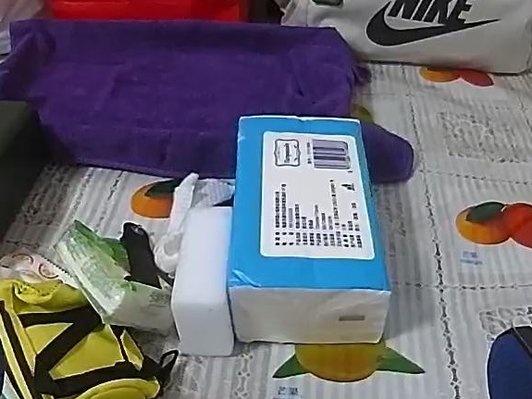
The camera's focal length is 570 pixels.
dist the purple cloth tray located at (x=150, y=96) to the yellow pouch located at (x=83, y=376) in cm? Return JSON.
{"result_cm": 32.2}
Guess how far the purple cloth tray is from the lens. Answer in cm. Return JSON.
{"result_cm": 54.4}
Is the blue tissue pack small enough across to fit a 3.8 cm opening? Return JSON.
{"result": false}
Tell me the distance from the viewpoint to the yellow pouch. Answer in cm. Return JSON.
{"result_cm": 27.4}
